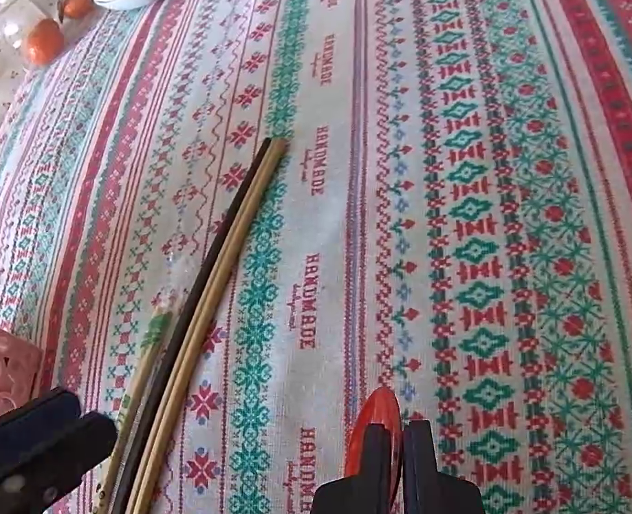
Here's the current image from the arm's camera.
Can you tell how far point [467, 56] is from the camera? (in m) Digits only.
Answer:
0.227
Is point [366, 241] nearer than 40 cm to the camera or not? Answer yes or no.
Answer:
yes
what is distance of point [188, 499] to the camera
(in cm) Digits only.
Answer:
18.9
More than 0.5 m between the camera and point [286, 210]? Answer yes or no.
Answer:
no
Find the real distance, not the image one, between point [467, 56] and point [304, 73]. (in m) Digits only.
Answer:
0.091
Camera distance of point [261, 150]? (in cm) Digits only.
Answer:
25.4
